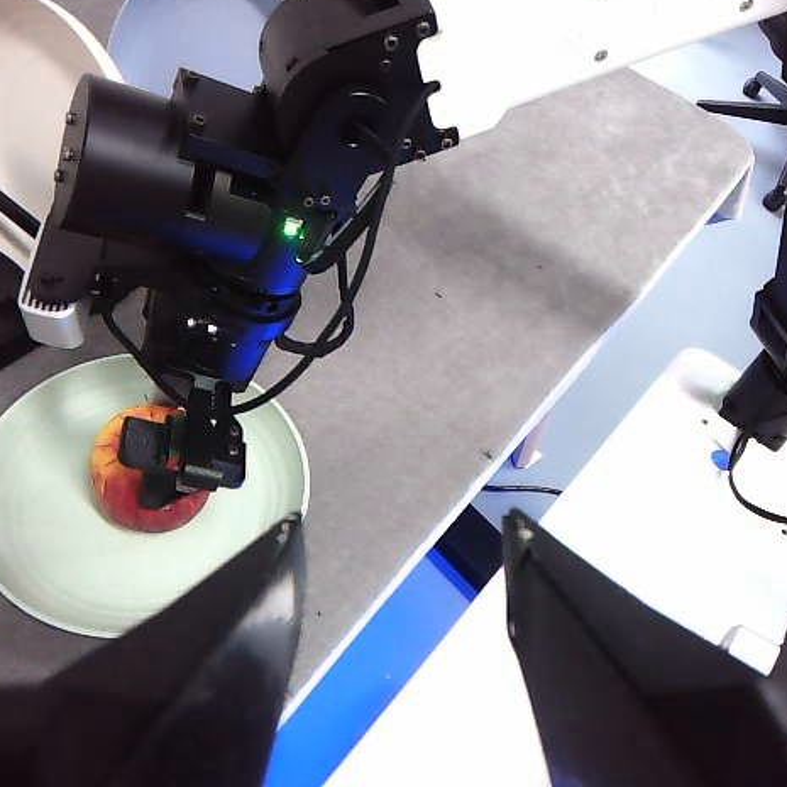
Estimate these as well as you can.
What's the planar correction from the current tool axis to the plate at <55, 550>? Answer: 211 mm left, 187 mm down
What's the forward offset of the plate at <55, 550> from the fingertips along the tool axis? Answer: 294 mm
